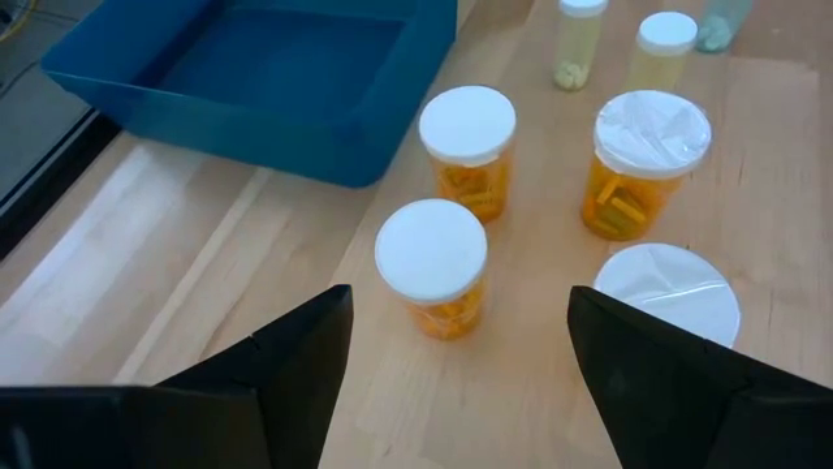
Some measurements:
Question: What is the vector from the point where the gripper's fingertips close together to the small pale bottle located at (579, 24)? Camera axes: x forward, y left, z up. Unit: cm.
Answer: (13.5, -8.3, 14.4)

